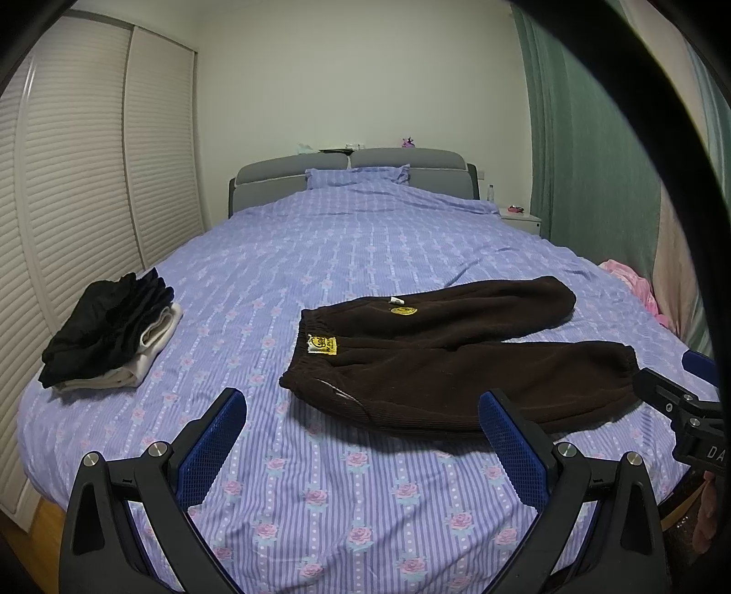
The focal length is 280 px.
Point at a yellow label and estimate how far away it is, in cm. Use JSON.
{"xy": [322, 345], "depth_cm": 37.3}
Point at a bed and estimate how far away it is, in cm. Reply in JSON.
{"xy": [366, 526], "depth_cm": 21.2}
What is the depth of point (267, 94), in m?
1.711
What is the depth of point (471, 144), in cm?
186.3
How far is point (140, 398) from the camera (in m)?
0.339
